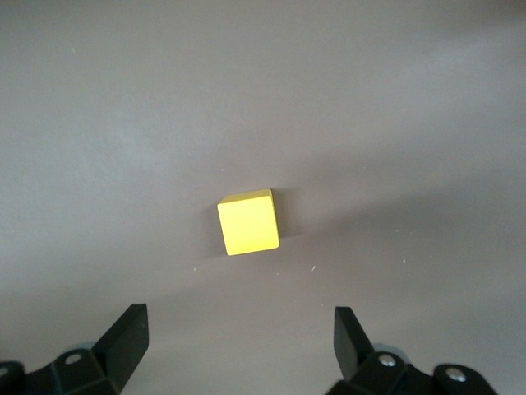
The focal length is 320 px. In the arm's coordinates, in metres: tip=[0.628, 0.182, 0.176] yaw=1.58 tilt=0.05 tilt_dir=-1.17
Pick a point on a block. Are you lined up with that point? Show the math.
Block: at (248, 222)
Spot straight below the gripper: (257, 244)
Error right in the image ≈ -0.008 m
Error up in the image ≈ 0.021 m
Image right, in the arm's axes = (cos(yaw), sin(yaw)) = (cos(1.58), sin(1.58)) = (-0.009, 1.000)
Image up, in the arm's axes = (-sin(yaw), cos(yaw)) = (-1.000, -0.009)
Move = error right · image right + error up · image up = -0.008 · (-0.009, 1.000) + 0.021 · (-1.000, -0.009) = (-0.021, -0.008) m
Target = tip + move = (0.628, 0.182) + (-0.021, -0.008) = (0.607, 0.174) m
Distance to move = √((-0.021)² + (-0.008)²) = 0.022 m
Lined up (within 0.02 m)? 0.022 ≥ 0.02, so no
